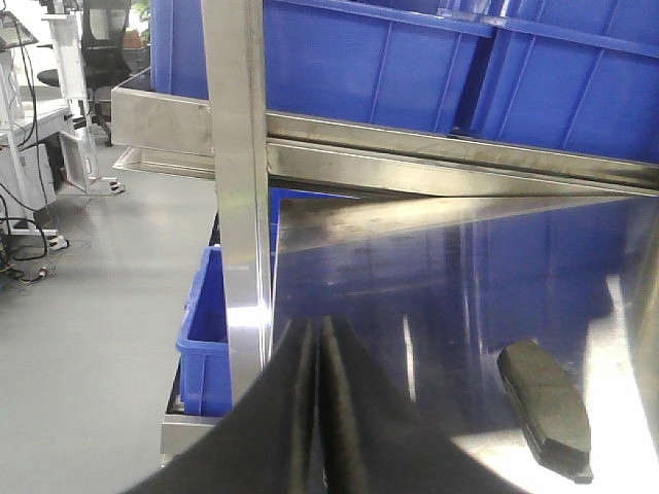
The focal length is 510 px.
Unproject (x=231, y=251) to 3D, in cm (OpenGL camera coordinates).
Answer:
(-10.9, -3.3, -66.9)

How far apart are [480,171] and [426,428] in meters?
0.638

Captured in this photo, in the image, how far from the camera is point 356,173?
656 mm

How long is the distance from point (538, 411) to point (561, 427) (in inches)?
0.64

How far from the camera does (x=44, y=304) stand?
1.951 metres

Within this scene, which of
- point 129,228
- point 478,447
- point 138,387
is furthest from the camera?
point 129,228

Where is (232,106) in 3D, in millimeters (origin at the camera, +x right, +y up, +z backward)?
(-95, 140, -593)

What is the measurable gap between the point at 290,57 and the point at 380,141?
0.572 feet

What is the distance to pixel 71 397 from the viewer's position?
1.492m

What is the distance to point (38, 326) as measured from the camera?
71.43 inches

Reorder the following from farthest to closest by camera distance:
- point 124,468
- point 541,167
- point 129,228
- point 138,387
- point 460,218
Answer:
point 129,228 → point 138,387 → point 124,468 → point 541,167 → point 460,218

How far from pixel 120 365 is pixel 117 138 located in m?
1.183

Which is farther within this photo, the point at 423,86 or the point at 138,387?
the point at 138,387

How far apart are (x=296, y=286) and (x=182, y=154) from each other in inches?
12.06

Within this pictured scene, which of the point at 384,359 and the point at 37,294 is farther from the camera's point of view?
the point at 37,294

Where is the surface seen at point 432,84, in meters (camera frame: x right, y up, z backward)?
(0.175, 0.208, -0.749)

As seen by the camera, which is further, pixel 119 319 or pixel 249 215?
pixel 119 319

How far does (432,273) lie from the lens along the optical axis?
0.484 meters

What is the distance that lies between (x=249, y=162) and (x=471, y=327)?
1.109ft

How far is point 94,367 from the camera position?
161.6 cm

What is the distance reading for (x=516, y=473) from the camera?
0.922 feet

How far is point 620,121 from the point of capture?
74.5cm

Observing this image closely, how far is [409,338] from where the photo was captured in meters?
0.391
